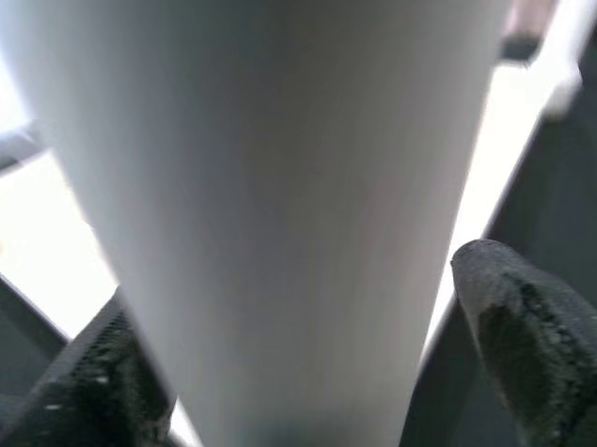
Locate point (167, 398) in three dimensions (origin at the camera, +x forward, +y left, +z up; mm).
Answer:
(69, 24, -32)

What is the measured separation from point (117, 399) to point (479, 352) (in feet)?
0.231

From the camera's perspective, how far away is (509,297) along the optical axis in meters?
0.070

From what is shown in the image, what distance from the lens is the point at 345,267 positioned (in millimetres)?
50

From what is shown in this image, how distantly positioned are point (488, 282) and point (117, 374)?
2.78 inches

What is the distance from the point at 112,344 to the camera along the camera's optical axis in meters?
0.063

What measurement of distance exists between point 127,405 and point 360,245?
0.156ft

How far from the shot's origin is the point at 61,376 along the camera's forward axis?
5.8 centimetres

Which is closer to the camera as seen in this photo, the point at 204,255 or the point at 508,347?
the point at 204,255

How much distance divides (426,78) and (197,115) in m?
0.024

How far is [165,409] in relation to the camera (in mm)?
69

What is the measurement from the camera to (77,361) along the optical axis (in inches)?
2.38

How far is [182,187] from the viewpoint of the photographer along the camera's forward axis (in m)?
0.043

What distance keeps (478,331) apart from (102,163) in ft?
0.252

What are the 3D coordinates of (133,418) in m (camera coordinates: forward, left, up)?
(0.064, 0.028, -0.033)

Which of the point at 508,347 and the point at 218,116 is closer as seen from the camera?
the point at 218,116

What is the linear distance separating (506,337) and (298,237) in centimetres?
5.1

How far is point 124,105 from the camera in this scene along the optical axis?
0.038 meters

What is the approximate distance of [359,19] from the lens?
3.5 centimetres

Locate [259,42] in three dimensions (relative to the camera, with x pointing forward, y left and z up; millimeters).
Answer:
(35, 4, 17)
